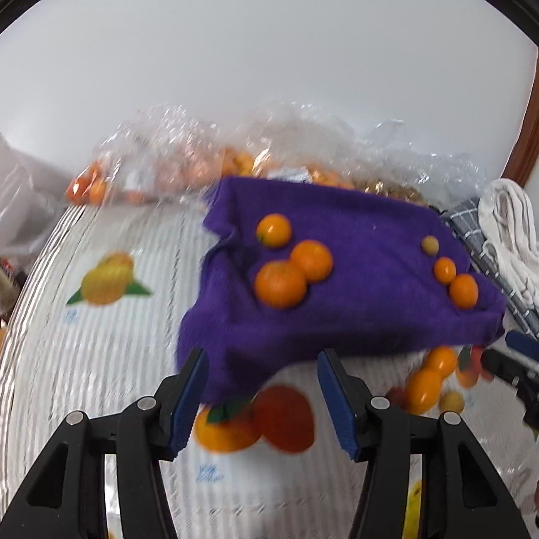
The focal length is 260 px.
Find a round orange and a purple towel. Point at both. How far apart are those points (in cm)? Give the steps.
Round orange: pixel (312, 256), depth ≈ 21.9 cm
Purple towel: pixel (381, 301), depth ≈ 23.4 cm
Gap in the image plane ≈ 8.5 cm
Depth gap = 23.4 - 21.9 = 1.5 cm
Straight-line distance = √(gap in the image plane² + depth gap²) = √(8.5² + 1.5²) = 8.6 cm
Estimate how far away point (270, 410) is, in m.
0.162
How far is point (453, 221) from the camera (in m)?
0.340
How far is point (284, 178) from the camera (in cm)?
31.7
